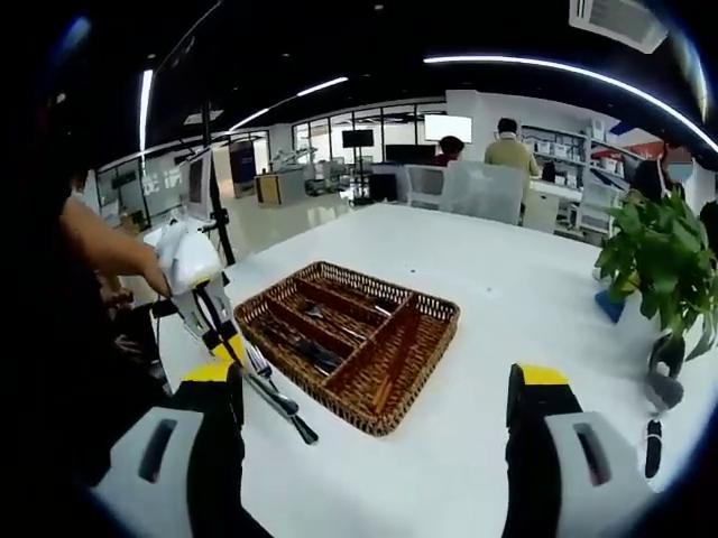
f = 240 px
Q: Pick the farther one: the point at 531,205 or the point at 172,250. Answer in a sentence.
A: The farther one is the point at 531,205.
Q: Based on this photo, what's the distance between the point at 531,205 and the point at 487,177? [cm] Tell me briefly.
A: 170 cm
Q: Distance from camera to the point at 329,167: does it exceed 200 cm? (yes/no)
A: yes
Q: How much farther off is the point at 327,202 than the point at 487,177? [cm] Tell me briefly.
A: 380 cm, approximately.
Q: Depth reading at the point at 285,231? [cm] Answer in a sentence.
A: It's 336 cm away.
Q: In this image, is the point at 254,234 over 470 cm away from the camera? (yes/no)
A: no
Q: Quick check: how far is the point at 285,231 from the point at 329,167? [cm] Tell me briefly.
A: Best guess: 267 cm.
